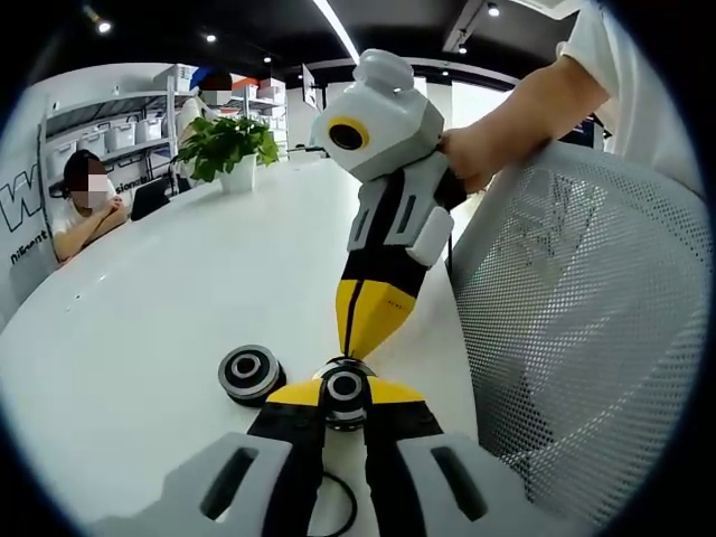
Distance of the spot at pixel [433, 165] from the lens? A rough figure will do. 126 mm.
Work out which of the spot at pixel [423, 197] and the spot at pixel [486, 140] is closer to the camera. The spot at pixel [423, 197].
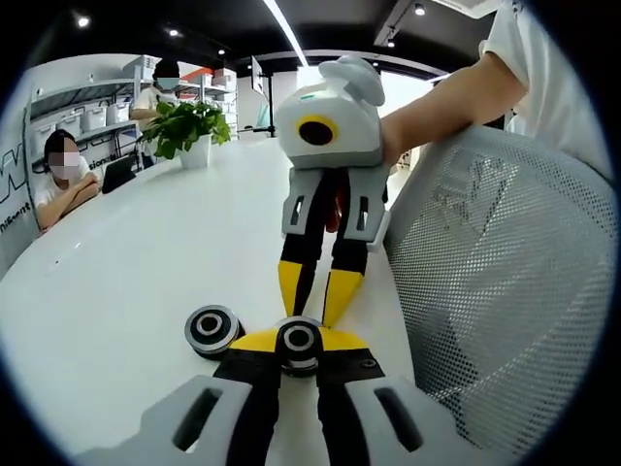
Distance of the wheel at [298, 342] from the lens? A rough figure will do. 119 mm.
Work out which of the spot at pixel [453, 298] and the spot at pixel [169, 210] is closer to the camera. The spot at pixel [453, 298].
